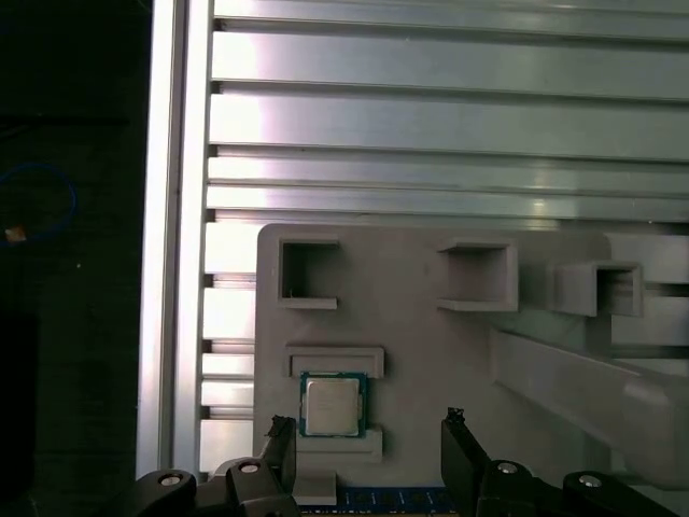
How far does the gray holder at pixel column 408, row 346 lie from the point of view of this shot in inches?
10.1in

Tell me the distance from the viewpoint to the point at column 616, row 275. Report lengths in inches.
9.2in

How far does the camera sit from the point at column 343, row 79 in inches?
10.4in

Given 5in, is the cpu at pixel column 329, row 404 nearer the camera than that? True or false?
false

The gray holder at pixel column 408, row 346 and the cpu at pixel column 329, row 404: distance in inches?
2.3in

